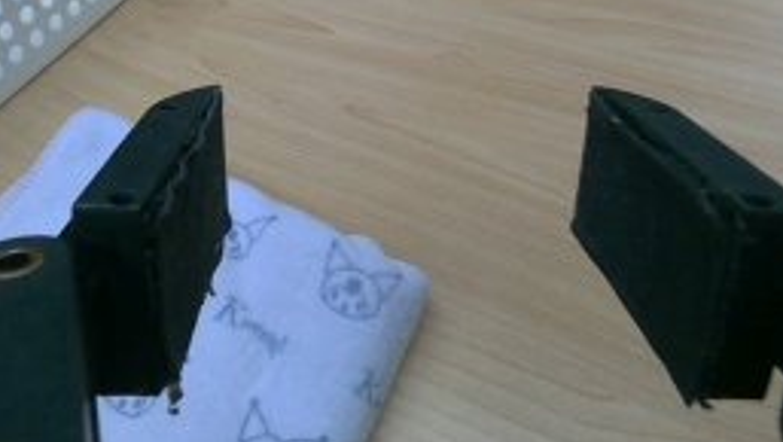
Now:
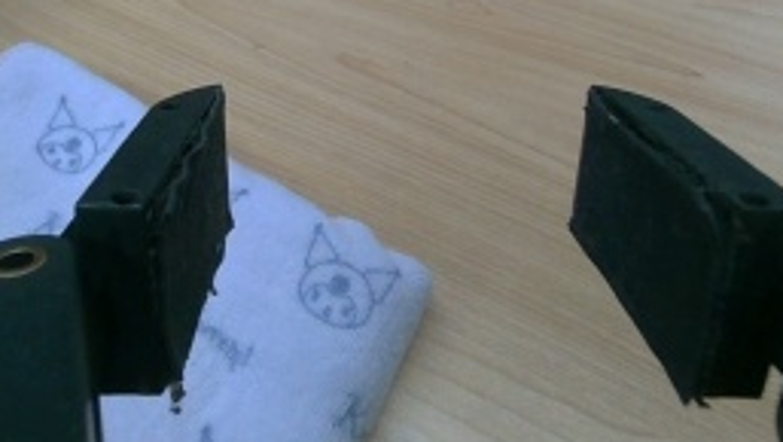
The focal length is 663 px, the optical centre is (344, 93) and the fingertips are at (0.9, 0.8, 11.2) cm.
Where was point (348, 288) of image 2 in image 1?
[361, 288]
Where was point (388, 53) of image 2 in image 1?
[386, 101]
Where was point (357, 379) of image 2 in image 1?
[371, 357]
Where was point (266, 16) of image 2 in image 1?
[282, 75]
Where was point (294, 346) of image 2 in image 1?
[320, 334]
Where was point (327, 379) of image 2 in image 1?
[347, 358]
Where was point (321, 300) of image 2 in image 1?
[339, 298]
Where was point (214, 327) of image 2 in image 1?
[256, 323]
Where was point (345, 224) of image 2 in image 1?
[356, 239]
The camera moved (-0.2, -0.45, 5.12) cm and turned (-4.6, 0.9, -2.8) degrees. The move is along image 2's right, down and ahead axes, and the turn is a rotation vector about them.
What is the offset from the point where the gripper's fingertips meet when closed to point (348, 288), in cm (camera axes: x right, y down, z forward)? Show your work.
In image 1: (361, 288)
Lens distortion: small
Corrected for the turn = (361, 288) rotated by (4.6, -0.9, 2.8) degrees = (342, 232)
Parallax in y = 232 − 288 = -56 px
Pixels from centre = 232 − 93 = 139 px
Depth = (focal length × move down − pixels from centre × move ahead) / parallax = (663 × (-0.45) − 139 × 5.12) / (-56) = (-298.35 − 711.68) / (-56) = -1010.03 / (-56) = 18.0 cm
Right of the camera = (x − centre x) × depth / focal length = (348 − 344) × 18.0 / 663 = 0.1 cm
Down from the camera = (y − centre y) × depth / focal length = (288 − 93) × 18.0 / 663 = 5.3 cm
Offset = (right, down, depth) − fingertips = (0.1, 5.3, 18.0) − (0.9, 0.8, 11.2) = (-0.8, 4.5, 6.8) cm
Between the fingers? no
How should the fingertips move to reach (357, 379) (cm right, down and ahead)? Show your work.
In image 1: (371, 357)
Lens distortion: small
Corrected for the turn = (371, 357) rotated by (4.6, -0.9, 2.8) degrees = (349, 298)
Parallax in y = 298 − 379 = -81 px
Pixels from centre = 298 − 93 = 205 px
Depth = (focal length × move down − pixels from centre × move ahead) / parallax = (663 × (-0.45) − 205 × 5.12) / (-81) = (-298.35 − 1049.6) / (-81) = -1347.95 / (-81) = 16.6 cm
Right of the camera = (x − centre x) × depth / focal length = (357 − 344) × 16.6 / 663 = 0.3 cm
Down from the camera = (y − centre y) × depth / focal length = (379 − 93) × 16.6 / 663 = 7.2 cm
Offset = (right, down, depth) − fingertips = (0.3, 7.2, 16.6) − (0.9, 0.8, 11.2) = (-0.6, 6.4, 5.4) cm
Between the fingers? no
